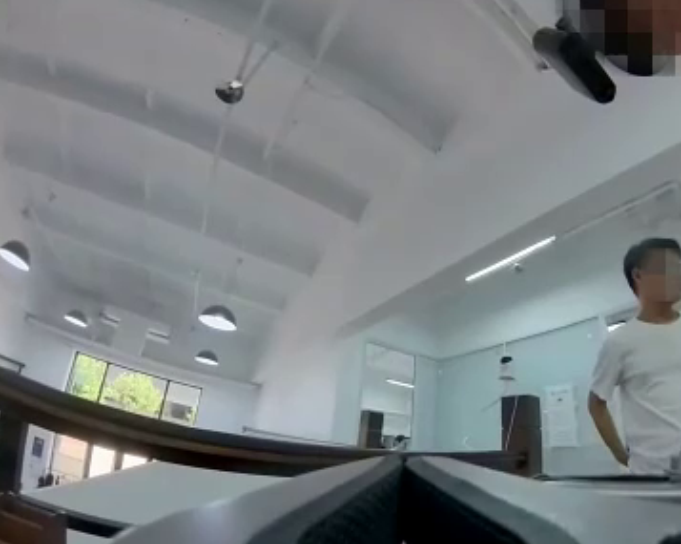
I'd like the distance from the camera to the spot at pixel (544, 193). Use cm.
134.5 centimetres.

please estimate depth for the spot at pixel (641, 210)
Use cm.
219.6 centimetres.

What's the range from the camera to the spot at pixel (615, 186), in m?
1.011 metres.

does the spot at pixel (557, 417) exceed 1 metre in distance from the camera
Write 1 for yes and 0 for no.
1

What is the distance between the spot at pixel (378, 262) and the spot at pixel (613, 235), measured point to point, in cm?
277.9 centimetres.

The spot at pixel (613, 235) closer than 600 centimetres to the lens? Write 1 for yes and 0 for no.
1

